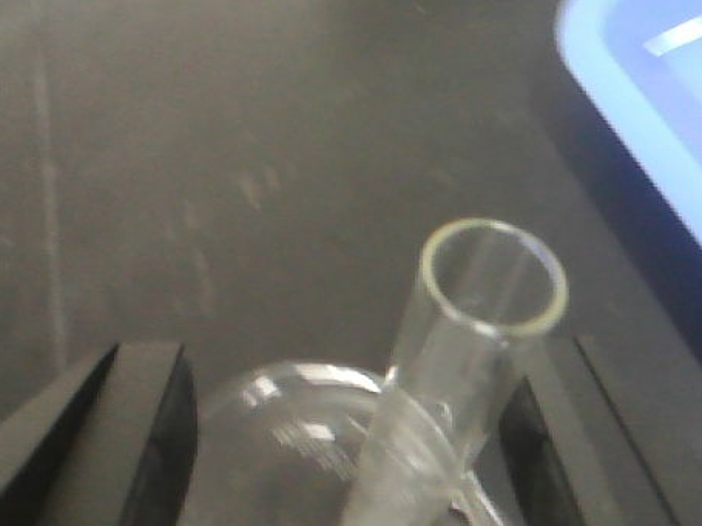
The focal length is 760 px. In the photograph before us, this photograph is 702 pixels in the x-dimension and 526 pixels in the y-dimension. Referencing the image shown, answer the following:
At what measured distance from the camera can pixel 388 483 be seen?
0.419 feet

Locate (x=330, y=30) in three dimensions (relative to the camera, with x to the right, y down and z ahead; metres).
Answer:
(-0.010, -0.111, 0.355)

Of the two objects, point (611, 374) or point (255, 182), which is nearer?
point (611, 374)

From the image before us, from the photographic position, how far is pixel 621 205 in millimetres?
265

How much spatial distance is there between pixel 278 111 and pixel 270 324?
106mm

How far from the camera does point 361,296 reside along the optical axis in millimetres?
284

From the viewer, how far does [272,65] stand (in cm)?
35.9

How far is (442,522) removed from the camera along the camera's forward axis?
0.711ft

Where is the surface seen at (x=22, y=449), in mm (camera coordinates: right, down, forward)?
(-36, 20, 85)

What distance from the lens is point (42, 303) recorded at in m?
0.344

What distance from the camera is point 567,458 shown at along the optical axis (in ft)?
0.293

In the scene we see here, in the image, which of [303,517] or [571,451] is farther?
[303,517]

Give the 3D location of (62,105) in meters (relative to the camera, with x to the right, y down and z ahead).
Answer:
(-0.156, -0.085, 0.404)

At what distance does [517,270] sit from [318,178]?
0.214 m

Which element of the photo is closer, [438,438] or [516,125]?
[438,438]

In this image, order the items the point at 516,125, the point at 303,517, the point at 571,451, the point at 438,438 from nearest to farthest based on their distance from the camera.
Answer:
the point at 571,451 < the point at 438,438 < the point at 303,517 < the point at 516,125

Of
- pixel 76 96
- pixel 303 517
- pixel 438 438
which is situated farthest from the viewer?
pixel 76 96

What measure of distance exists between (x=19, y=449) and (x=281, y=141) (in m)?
0.260

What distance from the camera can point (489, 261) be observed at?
0.369 ft

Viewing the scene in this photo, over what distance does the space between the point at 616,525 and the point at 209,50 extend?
346 millimetres

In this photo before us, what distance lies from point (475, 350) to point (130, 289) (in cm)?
25.8

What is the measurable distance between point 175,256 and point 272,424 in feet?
0.371

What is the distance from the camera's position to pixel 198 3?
403mm
